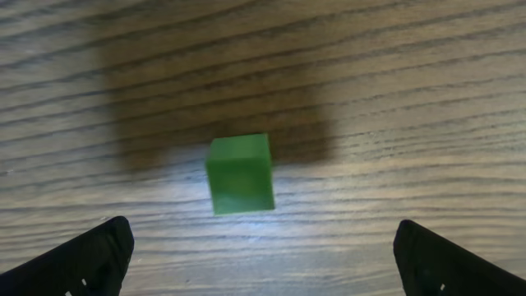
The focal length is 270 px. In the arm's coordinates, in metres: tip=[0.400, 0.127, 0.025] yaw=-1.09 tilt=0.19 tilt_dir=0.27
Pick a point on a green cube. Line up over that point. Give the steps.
Green cube: pixel (239, 174)
Going straight down, the gripper lands at: (261, 211)
Error right in the image ~ -0.009 m
Error up in the image ~ 0.017 m
Image right, in the arm's axes = (cos(yaw), sin(yaw)) = (cos(-1.09), sin(-1.09)) = (0.462, -0.887)
Image up, in the arm's axes = (-sin(yaw), cos(yaw)) = (0.887, 0.462)
Move = error right * image right + error up * image up = -0.009 * (0.462, -0.887) + 0.017 * (0.887, 0.462) = (0.011, 0.016) m
New position = tip + move = (0.400, 0.127) + (0.011, 0.016) = (0.411, 0.143) m
Distance to move = sqrt(0.011**2 + 0.016**2) = 0.019 m
Lined up before the move (within 0.02 m)? 0.019 < 0.02, so yes
